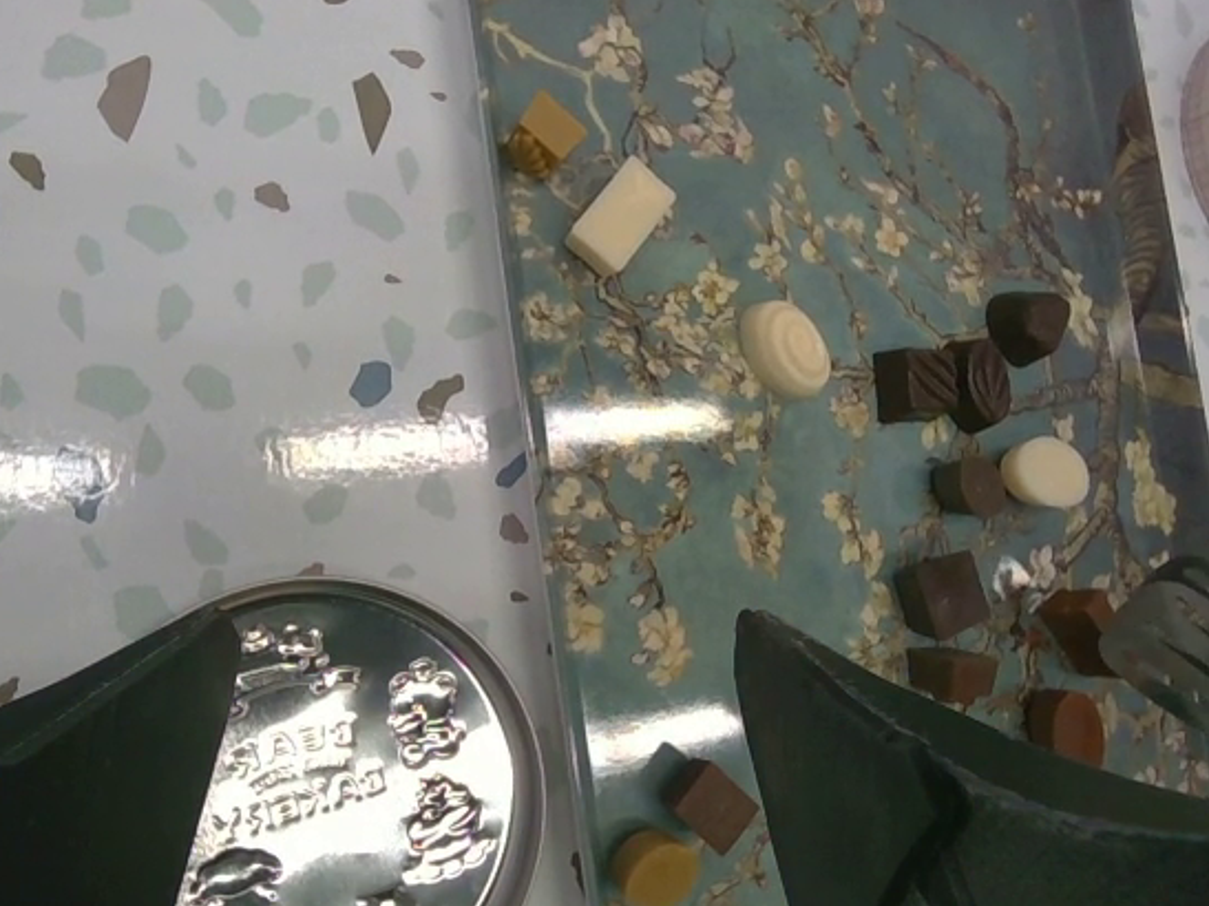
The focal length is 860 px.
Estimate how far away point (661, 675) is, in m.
0.288
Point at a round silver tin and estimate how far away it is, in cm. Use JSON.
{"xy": [361, 869], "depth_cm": 25.5}
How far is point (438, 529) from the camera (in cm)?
27.4
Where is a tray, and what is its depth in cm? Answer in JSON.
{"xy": [896, 135], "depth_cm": 34.1}
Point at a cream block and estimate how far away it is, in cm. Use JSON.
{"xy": [626, 213], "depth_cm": 28.1}
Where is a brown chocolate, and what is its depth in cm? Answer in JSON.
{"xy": [940, 588], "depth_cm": 30.4}
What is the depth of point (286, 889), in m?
0.248
